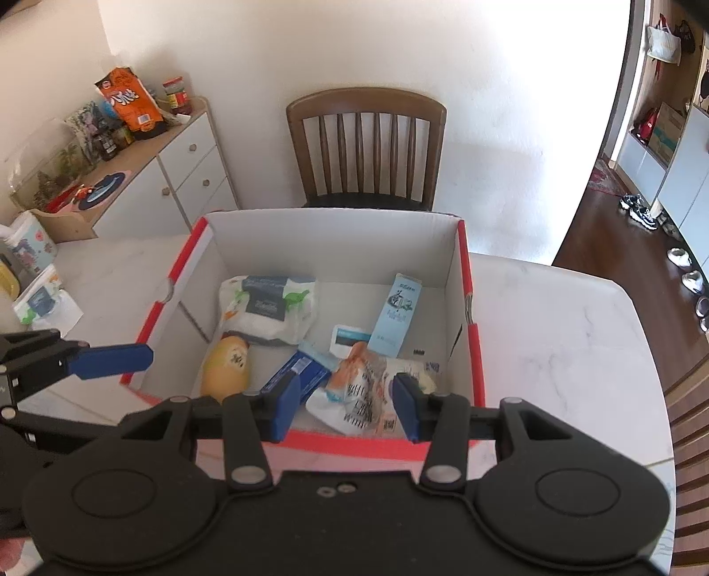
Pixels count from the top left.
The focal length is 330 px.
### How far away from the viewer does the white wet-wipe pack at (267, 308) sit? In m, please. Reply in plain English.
0.339 metres, roughly.

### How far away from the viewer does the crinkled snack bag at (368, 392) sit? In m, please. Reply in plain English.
0.303 metres, roughly.

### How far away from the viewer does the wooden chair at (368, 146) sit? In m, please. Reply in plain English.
0.952 metres, roughly.

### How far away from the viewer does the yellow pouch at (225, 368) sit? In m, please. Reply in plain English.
0.297 metres, roughly.

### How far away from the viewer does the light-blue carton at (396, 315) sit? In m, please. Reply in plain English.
0.321 metres, roughly.

